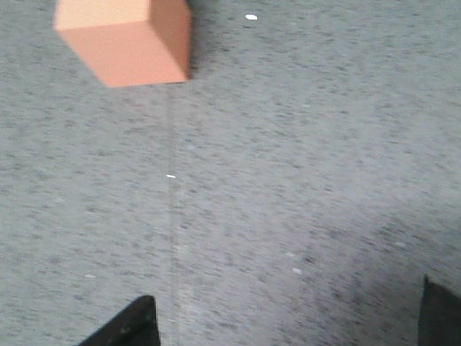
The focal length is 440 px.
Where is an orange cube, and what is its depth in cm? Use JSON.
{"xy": [133, 42], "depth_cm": 27.4}
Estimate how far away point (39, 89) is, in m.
0.330
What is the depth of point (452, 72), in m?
0.289
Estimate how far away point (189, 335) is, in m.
0.258
